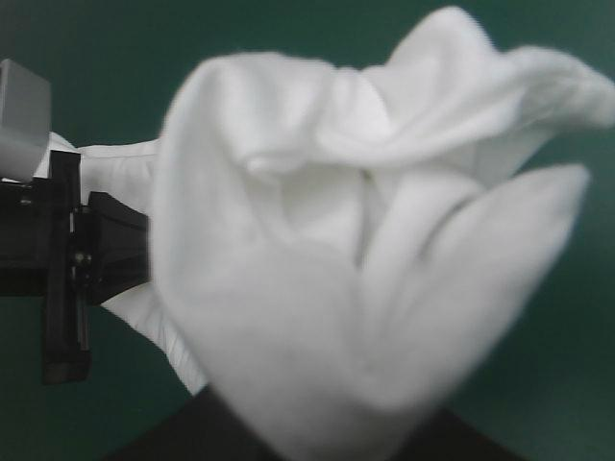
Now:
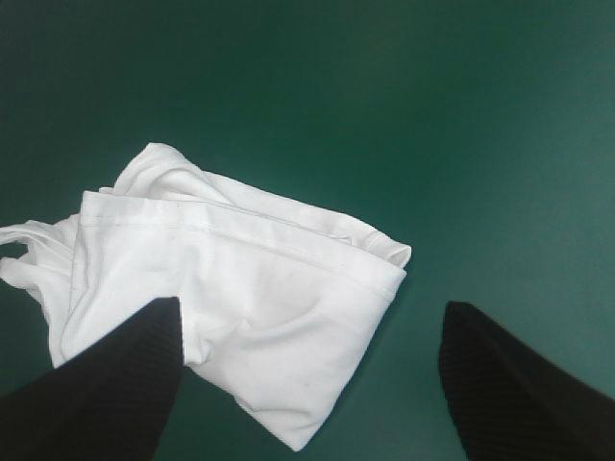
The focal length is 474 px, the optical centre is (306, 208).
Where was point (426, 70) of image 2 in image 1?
out of view
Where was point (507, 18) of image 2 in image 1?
out of view
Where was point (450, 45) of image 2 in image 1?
out of view
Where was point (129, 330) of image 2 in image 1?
on the gripper
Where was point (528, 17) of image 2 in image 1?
out of view
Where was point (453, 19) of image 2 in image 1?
out of view
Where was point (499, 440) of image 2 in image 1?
on the gripper
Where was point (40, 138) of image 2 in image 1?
out of view
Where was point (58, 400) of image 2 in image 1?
on the gripper
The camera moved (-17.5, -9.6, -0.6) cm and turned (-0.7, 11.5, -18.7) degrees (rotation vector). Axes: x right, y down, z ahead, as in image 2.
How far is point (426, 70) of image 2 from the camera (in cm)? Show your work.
Same point in image 1: out of view, so can't triangulate
Depth ~ 34.6 cm
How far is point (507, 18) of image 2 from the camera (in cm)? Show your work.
Same point in image 1: out of view, so can't triangulate
Depth ~ 33.5 cm
